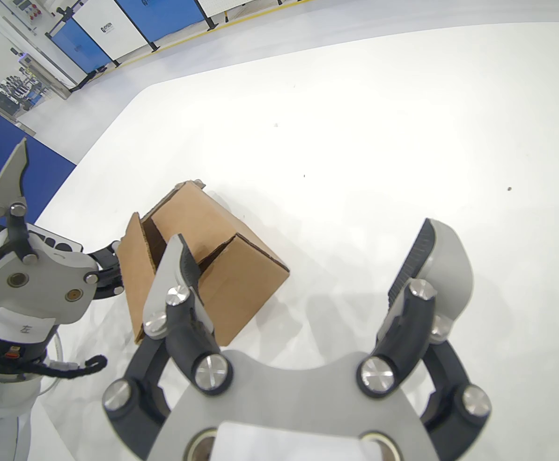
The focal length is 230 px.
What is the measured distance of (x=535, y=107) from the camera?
0.172 m

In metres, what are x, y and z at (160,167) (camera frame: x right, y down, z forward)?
(-0.187, -0.100, 0.361)

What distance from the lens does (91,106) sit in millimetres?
3494

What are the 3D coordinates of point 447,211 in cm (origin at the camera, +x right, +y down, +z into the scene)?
(13.1, -1.4, 16.6)

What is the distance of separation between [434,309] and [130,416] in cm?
9.8

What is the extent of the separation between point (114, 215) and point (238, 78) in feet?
1.048

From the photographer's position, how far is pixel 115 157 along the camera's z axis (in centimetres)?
45.6

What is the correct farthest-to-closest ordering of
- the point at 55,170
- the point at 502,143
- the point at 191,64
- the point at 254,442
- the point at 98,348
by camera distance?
the point at 191,64, the point at 55,170, the point at 98,348, the point at 502,143, the point at 254,442

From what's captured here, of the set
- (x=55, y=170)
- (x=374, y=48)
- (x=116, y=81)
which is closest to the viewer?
(x=374, y=48)

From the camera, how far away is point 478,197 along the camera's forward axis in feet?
0.529

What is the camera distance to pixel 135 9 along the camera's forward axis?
3.226 metres

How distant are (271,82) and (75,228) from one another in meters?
0.416

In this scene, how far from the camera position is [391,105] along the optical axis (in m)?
0.237

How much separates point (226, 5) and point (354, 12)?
2143mm

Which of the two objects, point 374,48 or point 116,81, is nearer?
point 374,48

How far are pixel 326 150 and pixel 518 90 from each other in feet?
0.623

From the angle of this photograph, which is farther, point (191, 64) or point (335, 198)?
point (191, 64)

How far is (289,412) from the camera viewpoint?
0.171 feet

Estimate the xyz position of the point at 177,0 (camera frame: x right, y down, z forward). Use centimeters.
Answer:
(-148.4, -332.7, 300.3)

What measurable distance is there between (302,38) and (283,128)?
7.582 feet

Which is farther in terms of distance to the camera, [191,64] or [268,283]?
[191,64]

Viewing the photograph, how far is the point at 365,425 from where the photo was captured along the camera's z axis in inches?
1.96

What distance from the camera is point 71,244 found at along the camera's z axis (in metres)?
0.251
